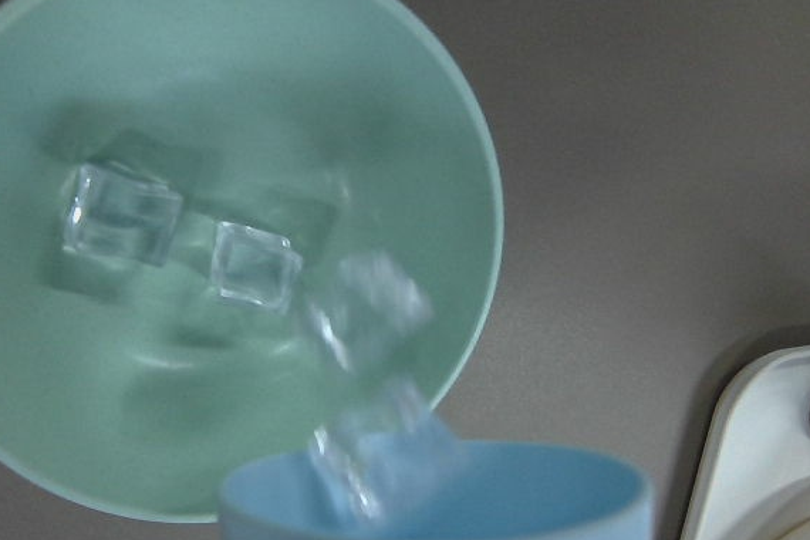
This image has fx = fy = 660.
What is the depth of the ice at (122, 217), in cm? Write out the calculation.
Actual span ≈ 2.4 cm
Endpoints: (112, 254), (134, 175)
Span in the image = √((134 − 112)² + (254 − 175)²) = 82 px
Distance = focal length × actual span ÷ span in the image = 660 × 2.4 ÷ 82 = 19.3 cm
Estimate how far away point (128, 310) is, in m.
0.20
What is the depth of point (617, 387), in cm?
27.6
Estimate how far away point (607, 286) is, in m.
0.26
